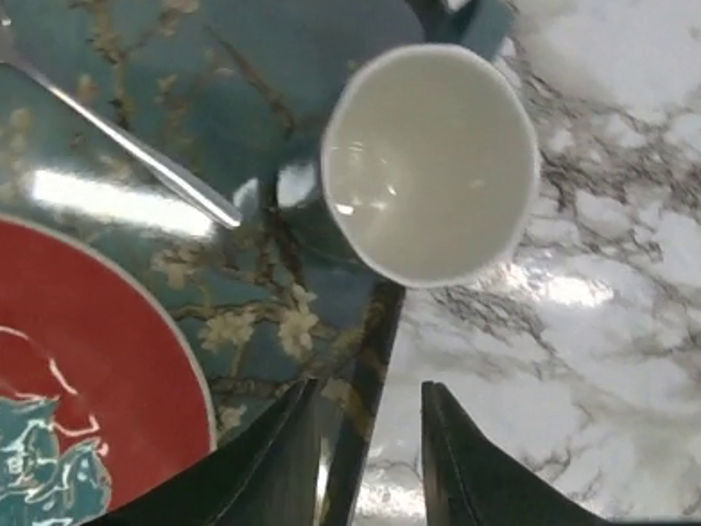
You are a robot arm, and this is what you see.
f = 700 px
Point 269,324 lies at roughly 341 millimetres from the camera.
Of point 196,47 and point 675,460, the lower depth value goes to point 196,47.
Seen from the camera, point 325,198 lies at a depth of 235 millimetres.
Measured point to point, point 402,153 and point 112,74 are 139 millimetres apart.
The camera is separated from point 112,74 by 323 millimetres.
